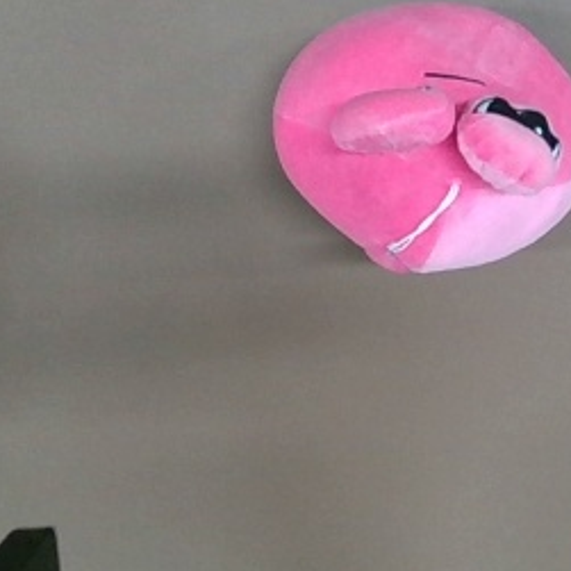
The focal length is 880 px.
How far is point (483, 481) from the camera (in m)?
0.664
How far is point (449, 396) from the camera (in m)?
0.650
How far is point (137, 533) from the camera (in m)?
0.685
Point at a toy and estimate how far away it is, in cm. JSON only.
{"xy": [431, 137], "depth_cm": 42.8}
